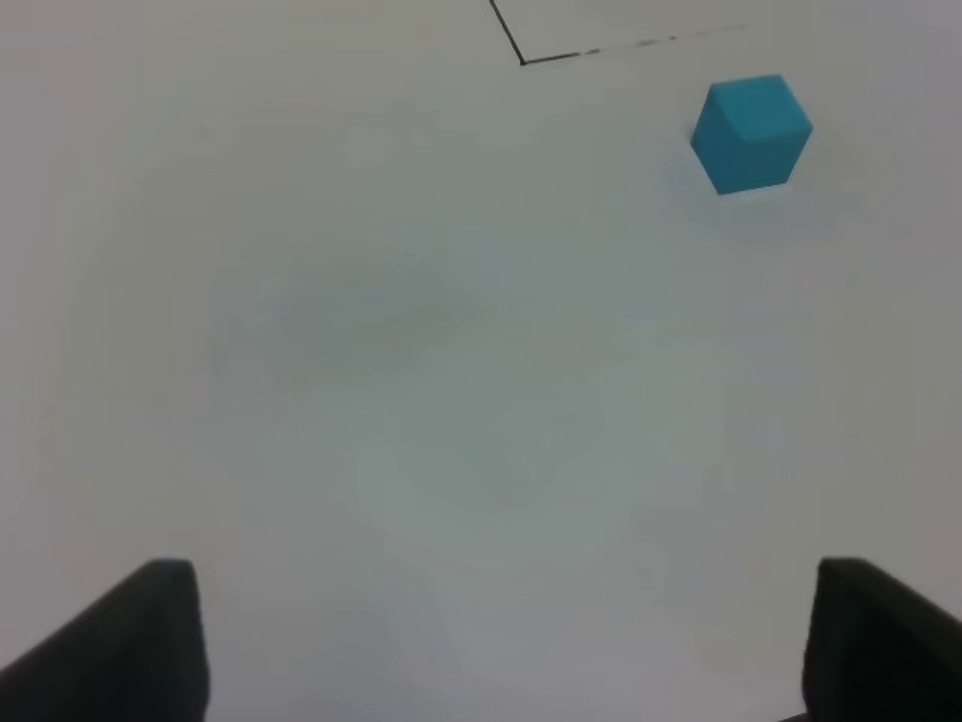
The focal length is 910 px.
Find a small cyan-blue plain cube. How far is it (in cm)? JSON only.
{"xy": [752, 133], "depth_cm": 43.7}
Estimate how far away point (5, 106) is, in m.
0.441
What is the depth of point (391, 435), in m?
0.371
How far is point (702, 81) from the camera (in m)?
0.507
